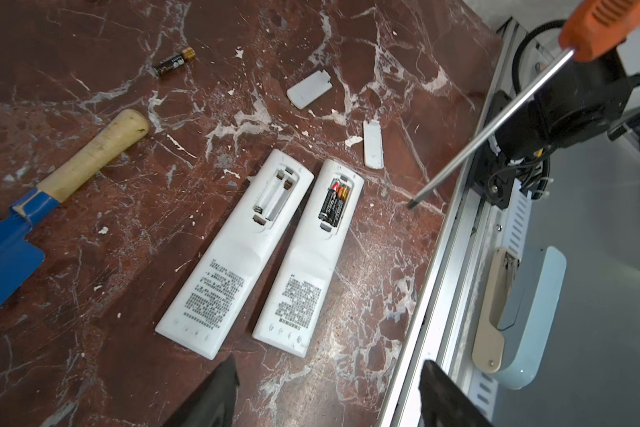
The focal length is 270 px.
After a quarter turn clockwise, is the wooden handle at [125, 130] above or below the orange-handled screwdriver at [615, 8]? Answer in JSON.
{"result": "above"}
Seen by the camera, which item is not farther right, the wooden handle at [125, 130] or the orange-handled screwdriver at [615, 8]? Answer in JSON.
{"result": "the wooden handle"}
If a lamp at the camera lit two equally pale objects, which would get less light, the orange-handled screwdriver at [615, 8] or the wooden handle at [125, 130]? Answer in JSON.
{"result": "the wooden handle"}
